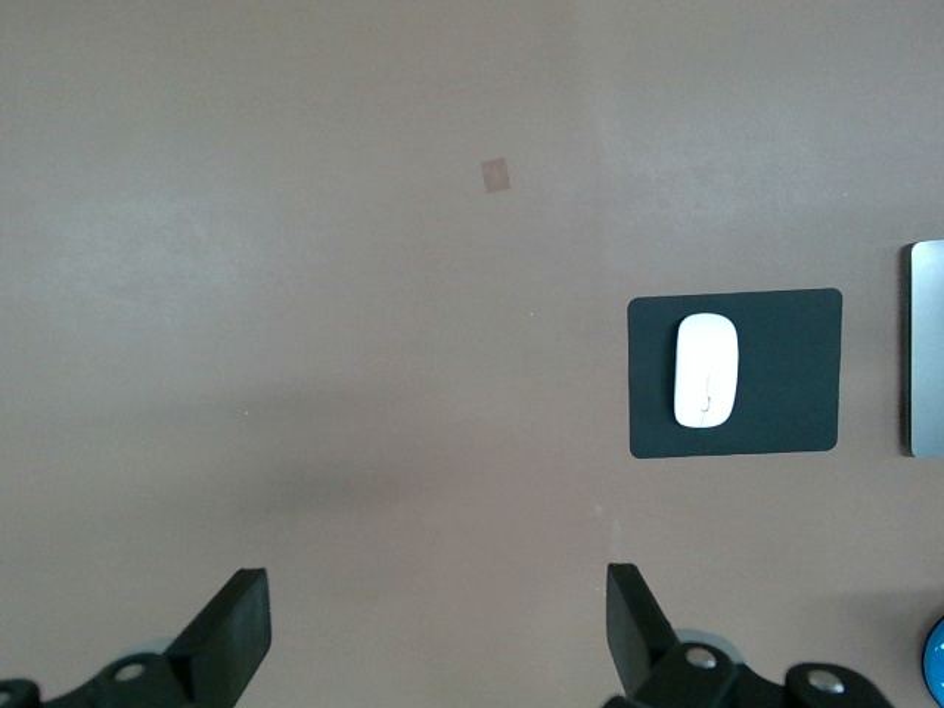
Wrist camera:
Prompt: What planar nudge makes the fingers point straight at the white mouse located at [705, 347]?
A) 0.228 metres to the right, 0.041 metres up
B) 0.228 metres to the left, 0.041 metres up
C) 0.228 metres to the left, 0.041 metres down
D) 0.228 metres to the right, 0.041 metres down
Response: A

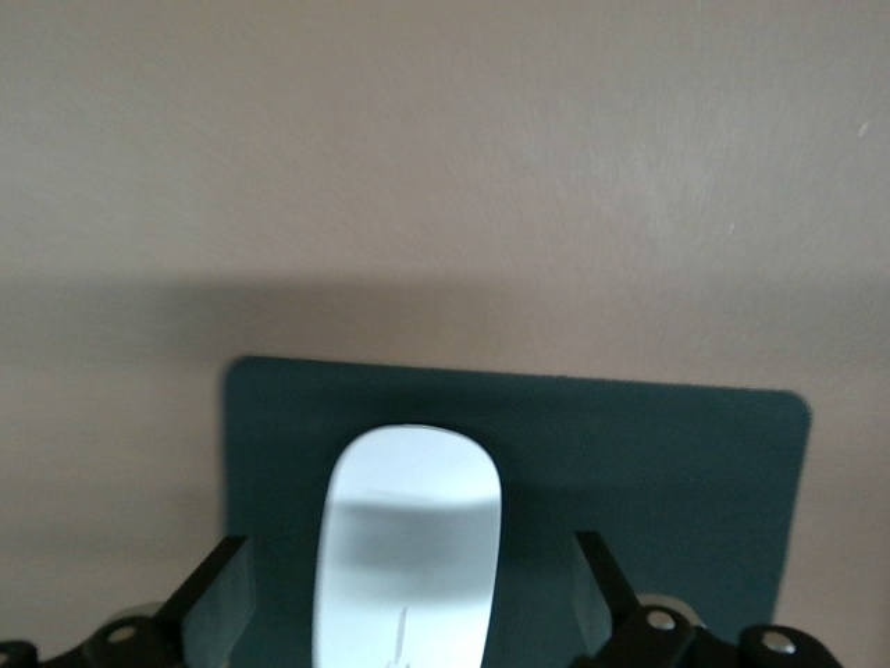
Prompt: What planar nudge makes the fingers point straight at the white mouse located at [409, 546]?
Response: 0.003 metres to the left, 0.007 metres down

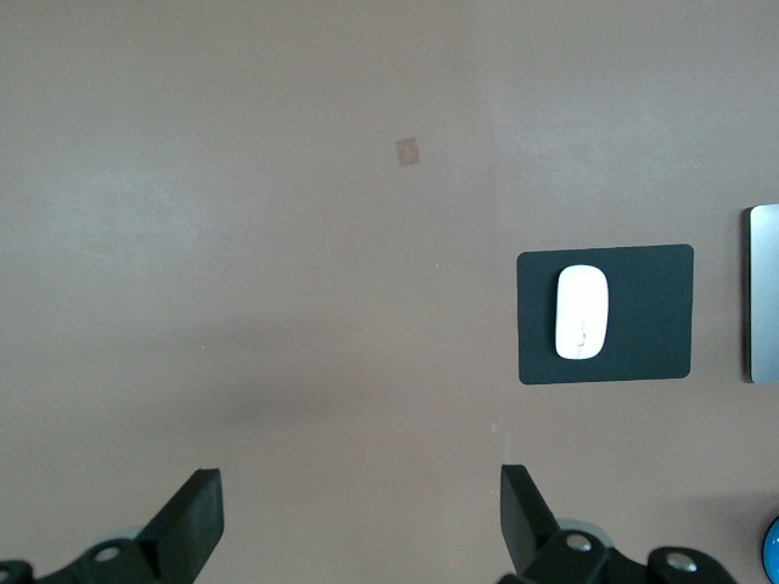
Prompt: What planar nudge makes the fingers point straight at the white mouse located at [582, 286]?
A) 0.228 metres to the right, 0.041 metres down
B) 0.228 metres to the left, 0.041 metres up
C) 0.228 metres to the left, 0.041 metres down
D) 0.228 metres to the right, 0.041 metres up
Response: D

